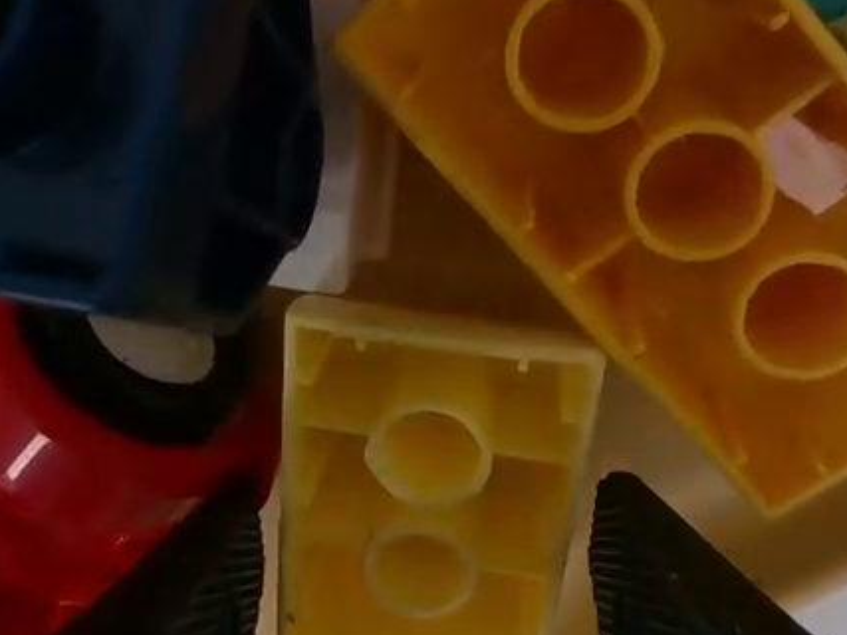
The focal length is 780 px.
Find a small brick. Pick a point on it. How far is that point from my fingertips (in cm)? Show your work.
Where the fingertips would meet: at (429, 522), depth ~ 9.5 cm
Small brick: at (429, 520), depth ~ 8.8 cm
Ahead = object depth - fingertip depth = 8.8 - 9.5 = -0.7 cm
Right of the fingertips ~ 0.0 cm
Down from the fingertips ~ -0.3 cm
Total distance = sqrt(ahead**2 + right**2 + down**2) = sqrt((-0.7)**2 + 0.0**2 + (-0.3)**2) = 0.8 cm
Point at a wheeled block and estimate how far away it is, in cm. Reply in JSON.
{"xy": [74, 401], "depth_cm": 8.0}
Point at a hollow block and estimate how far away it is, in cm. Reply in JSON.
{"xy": [14, 116], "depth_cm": 4.8}
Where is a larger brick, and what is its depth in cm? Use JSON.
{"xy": [687, 165], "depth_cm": 7.5}
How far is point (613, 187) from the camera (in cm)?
7.5
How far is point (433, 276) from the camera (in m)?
0.100
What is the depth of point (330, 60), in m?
0.080
